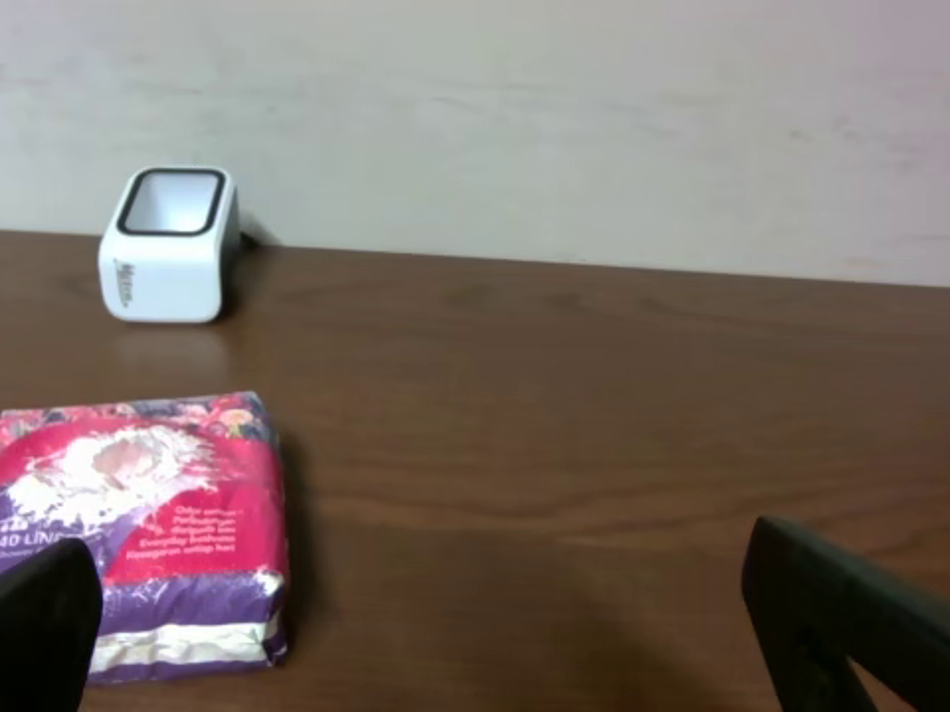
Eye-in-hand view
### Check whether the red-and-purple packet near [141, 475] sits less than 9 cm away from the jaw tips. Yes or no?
No.

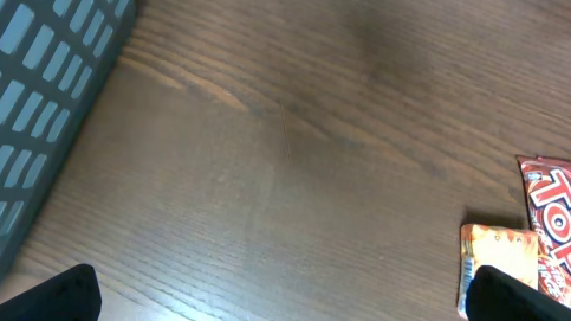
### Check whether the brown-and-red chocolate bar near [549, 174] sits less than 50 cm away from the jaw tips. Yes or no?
Yes.

